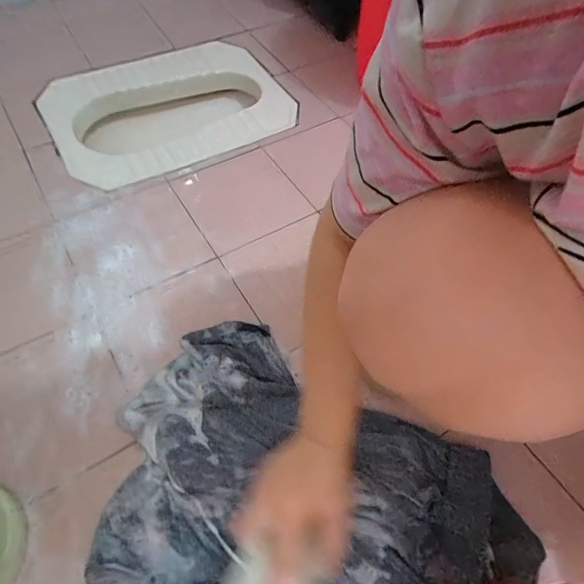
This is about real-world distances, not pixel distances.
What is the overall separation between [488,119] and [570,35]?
0.040m

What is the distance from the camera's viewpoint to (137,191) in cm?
66.8

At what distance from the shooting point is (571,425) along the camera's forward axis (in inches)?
8.06

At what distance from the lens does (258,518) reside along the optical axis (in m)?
0.357

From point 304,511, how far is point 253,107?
77.0 centimetres

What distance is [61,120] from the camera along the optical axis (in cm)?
69.3

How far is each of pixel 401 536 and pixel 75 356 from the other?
46.5 cm

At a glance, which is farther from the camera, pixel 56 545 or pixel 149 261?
pixel 149 261

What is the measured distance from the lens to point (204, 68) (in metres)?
0.856

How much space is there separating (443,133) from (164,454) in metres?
0.438

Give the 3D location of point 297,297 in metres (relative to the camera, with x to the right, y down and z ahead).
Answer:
(0.008, 0.008, 0.572)

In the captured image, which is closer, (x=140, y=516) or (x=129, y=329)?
(x=140, y=516)

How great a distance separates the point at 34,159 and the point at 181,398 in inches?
20.43

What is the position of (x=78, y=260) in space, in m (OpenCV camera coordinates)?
(-0.337, -0.049, 0.594)

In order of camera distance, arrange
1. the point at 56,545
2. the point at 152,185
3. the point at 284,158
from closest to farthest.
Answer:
the point at 56,545
the point at 152,185
the point at 284,158

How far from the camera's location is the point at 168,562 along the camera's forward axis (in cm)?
39.8

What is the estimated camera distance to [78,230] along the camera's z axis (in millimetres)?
611

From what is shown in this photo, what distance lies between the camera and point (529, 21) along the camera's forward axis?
15.5 cm

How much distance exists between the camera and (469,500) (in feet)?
1.393

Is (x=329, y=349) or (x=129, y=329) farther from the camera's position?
(x=129, y=329)

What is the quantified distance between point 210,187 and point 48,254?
12.04 inches

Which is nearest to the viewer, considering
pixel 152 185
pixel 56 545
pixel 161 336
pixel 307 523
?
pixel 307 523

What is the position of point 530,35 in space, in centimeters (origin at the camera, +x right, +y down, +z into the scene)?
(10.0, -10.7, 15.7)
